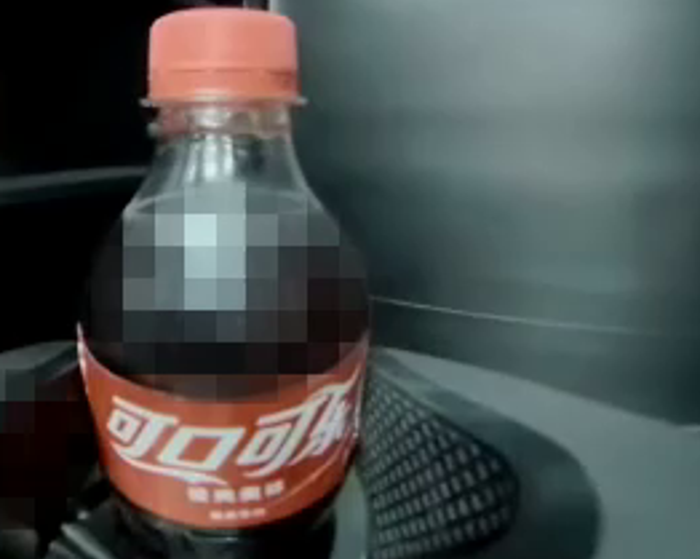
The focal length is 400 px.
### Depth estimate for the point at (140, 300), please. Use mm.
Looks like 63 mm.

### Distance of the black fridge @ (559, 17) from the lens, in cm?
The black fridge @ (559, 17) sits about 14.7 cm away.

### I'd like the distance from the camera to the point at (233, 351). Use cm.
Around 6.6 cm.

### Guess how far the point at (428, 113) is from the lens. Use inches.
Roughly 6.8 in.

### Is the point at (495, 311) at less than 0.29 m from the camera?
Yep

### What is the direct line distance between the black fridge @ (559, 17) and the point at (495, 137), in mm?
The distance is about 58 mm.

